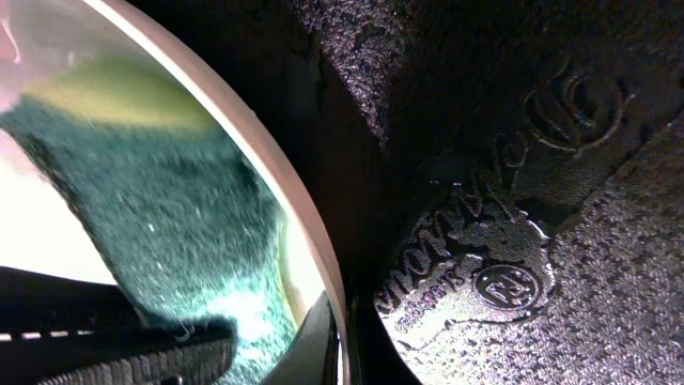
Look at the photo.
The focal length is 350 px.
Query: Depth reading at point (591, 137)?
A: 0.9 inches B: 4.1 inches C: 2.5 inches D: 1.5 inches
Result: C: 2.5 inches
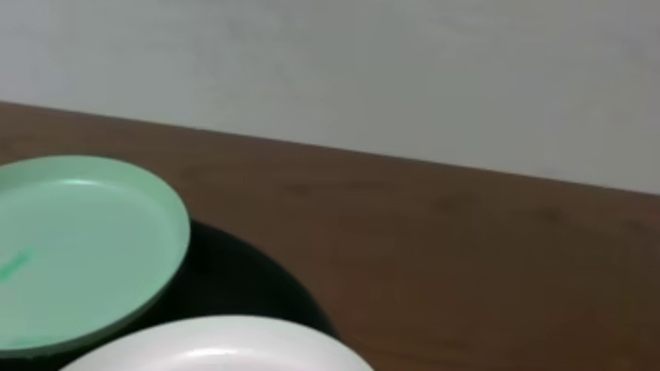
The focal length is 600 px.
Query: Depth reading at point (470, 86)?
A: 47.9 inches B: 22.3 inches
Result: B: 22.3 inches
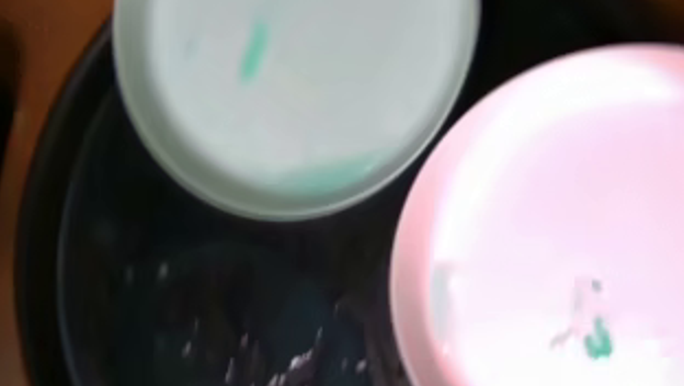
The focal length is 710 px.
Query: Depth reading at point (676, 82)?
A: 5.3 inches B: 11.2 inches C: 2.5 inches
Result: B: 11.2 inches
